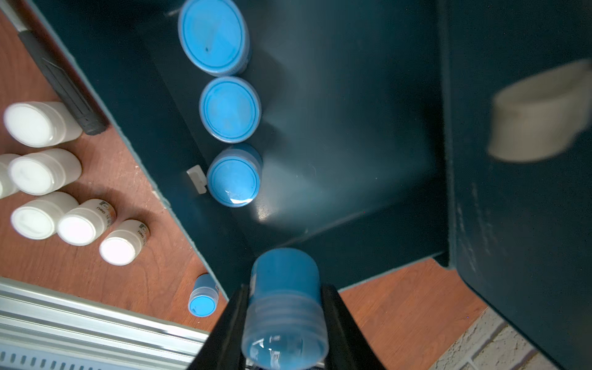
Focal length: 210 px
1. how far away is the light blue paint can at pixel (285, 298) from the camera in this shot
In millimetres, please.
71 mm, roughly.
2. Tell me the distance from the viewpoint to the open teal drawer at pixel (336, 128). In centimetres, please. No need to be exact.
Depth: 16 cm.
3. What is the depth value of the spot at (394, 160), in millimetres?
Roughly 171 mm from the viewpoint.
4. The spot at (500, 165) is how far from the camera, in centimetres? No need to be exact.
Looks like 7 cm.
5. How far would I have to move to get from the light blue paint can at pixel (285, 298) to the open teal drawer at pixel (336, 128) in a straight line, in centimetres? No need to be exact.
Just about 12 cm.
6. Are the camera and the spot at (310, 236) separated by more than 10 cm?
yes
